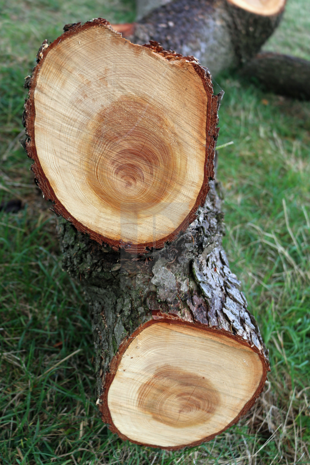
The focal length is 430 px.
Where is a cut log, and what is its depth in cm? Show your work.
Position in the image: (173, 286)
Edges: (92, 22), (199, 442)
Span in the image = sqrt((199 - 92)^2 + (442 - 22)^2) = 433 px
Real span: about 62.0 cm
Distance = focal length * real span / span in the image = 430 * 62.0 / 433 = 61.6 cm
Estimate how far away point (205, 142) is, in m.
0.583
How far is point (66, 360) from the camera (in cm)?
80.6
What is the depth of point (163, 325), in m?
0.605
